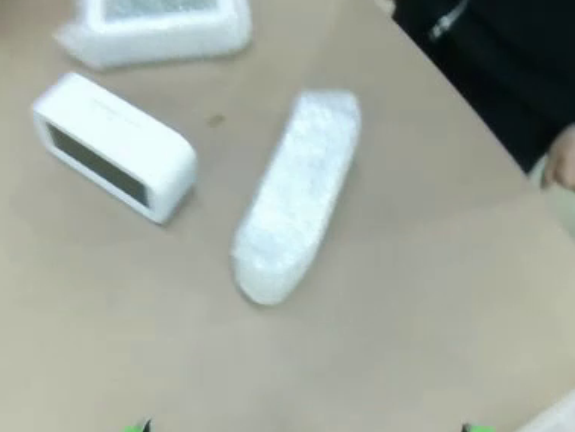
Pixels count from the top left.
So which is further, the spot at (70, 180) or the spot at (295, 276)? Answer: the spot at (70, 180)
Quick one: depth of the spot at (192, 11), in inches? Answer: around 19.3 inches
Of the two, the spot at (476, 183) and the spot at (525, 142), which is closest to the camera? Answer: the spot at (476, 183)
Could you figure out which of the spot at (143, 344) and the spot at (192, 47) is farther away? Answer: the spot at (192, 47)
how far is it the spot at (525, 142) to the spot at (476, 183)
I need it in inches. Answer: around 10.2 inches
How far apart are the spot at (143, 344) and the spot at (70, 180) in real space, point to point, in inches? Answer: around 6.4 inches
